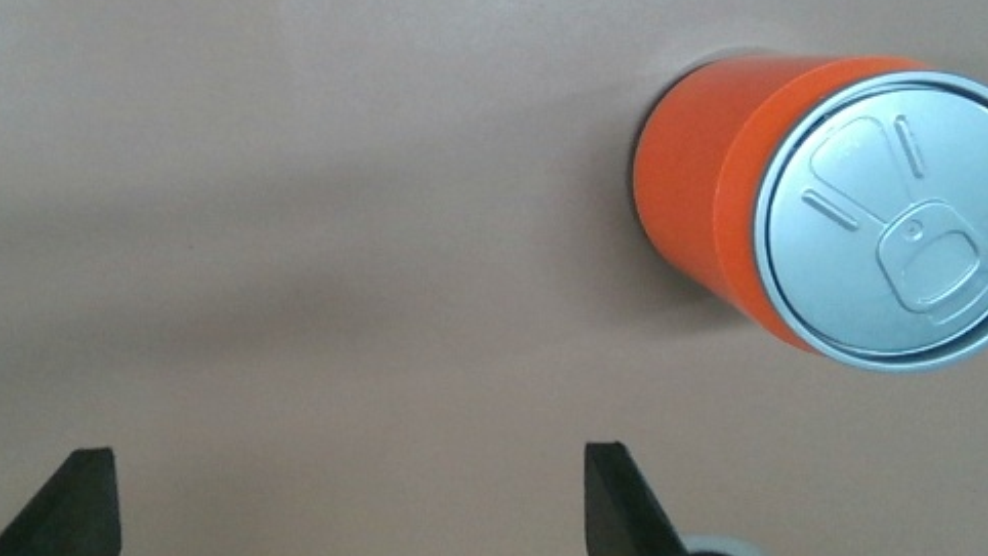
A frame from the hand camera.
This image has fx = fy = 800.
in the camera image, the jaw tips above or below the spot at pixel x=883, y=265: Below.
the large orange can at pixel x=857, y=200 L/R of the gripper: Right.
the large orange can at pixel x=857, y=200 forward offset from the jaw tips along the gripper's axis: 25.8 cm.
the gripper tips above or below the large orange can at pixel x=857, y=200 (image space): Below.
